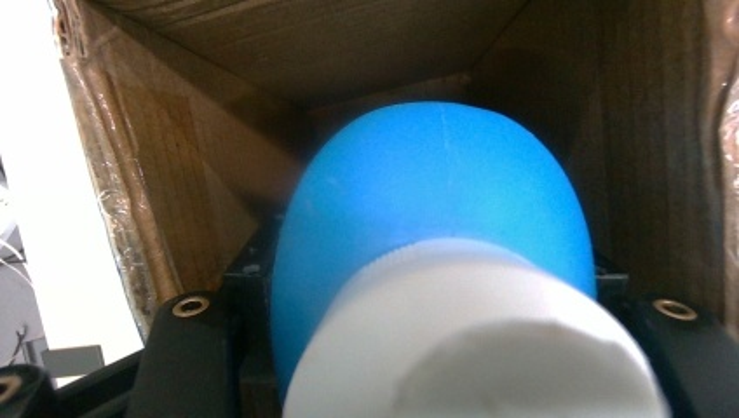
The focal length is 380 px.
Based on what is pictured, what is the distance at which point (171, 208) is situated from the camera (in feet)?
0.249

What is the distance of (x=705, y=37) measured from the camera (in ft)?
0.183

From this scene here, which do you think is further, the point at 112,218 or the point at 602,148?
the point at 602,148

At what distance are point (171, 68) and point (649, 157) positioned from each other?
9.5 cm

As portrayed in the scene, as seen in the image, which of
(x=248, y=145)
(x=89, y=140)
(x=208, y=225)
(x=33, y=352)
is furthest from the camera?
(x=33, y=352)

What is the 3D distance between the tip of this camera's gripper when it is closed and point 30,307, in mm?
338

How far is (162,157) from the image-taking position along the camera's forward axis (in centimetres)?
7.5

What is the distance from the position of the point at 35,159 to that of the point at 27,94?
4.2 cm

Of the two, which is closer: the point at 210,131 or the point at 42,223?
the point at 210,131

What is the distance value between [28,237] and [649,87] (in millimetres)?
352

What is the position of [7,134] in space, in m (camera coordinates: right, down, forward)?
(-0.245, -0.051, 0.254)

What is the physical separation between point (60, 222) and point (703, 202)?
0.332 meters

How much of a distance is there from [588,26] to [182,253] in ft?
0.322

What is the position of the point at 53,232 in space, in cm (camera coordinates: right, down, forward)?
(-22.0, 1.6, 26.0)

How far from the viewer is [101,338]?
0.878ft

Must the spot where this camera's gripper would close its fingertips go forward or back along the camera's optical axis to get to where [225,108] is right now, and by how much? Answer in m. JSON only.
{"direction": "back", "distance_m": 0.019}

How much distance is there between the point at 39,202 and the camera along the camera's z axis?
258 millimetres

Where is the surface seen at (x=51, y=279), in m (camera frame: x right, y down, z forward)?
(-0.226, 0.050, 0.266)

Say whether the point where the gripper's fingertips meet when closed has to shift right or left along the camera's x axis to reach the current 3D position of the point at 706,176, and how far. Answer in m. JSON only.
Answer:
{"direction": "right", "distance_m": 0.040}

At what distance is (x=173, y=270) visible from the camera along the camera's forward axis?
6.9 cm

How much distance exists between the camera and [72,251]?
260 millimetres

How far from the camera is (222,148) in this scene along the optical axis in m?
0.100

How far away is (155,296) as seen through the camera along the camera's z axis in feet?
0.213

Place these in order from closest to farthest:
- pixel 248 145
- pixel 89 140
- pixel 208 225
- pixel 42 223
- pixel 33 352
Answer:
1. pixel 89 140
2. pixel 208 225
3. pixel 248 145
4. pixel 42 223
5. pixel 33 352

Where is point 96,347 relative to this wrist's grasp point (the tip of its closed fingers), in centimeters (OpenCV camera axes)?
(-20.6, 9.2, 15.6)
